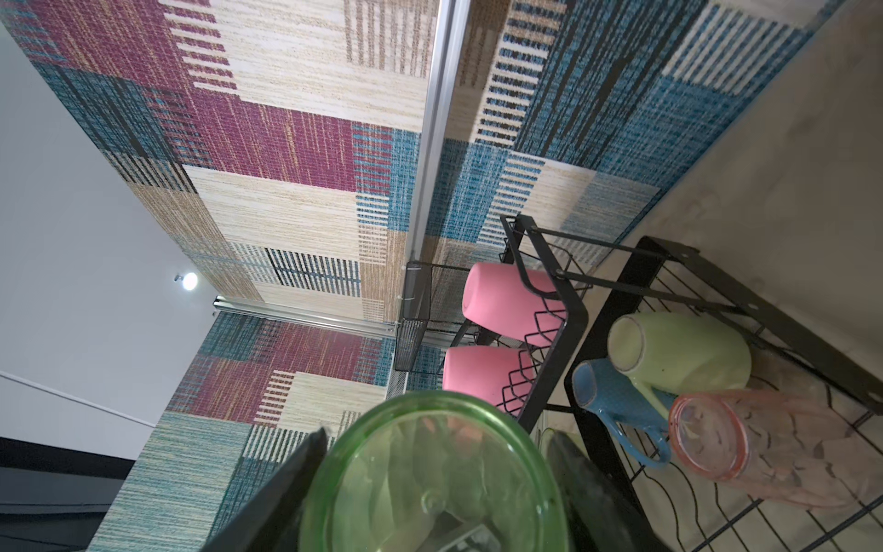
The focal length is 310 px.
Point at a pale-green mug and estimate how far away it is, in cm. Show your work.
Position in the image: (676, 353)
Endpoints: (625, 374), (735, 331)
Apparent size = √((735 - 625)² + (374 - 331)²) = 118 px
Actual size ≈ 12.2 cm
Depth = focal length · actual size / apparent size = 310 · 12.2 / 118 = 32.1 cm
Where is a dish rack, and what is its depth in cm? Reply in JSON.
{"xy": [722, 516], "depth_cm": 32.3}
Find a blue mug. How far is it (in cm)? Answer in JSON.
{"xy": [605, 393], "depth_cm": 38.0}
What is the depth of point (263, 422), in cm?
80.6
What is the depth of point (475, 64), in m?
0.405
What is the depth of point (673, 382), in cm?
31.3
